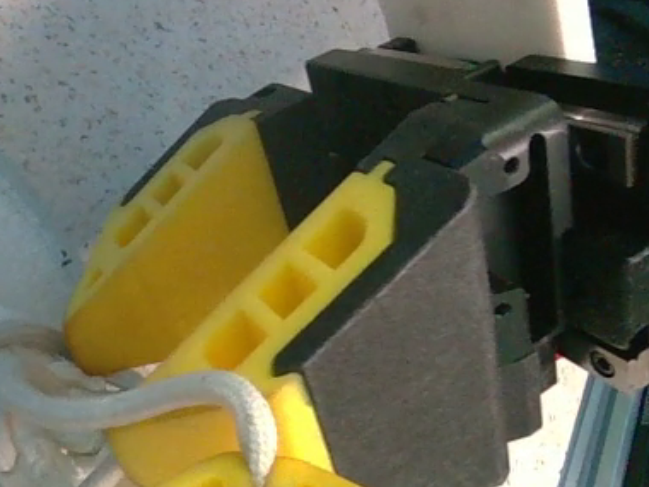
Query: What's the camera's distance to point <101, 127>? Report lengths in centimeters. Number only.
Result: 22.8
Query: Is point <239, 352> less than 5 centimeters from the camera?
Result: no
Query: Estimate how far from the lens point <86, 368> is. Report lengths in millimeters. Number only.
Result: 140
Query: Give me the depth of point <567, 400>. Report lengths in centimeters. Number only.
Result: 38.1
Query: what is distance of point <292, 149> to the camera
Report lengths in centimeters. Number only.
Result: 15.1
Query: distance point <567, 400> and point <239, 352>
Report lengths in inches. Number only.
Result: 12.6
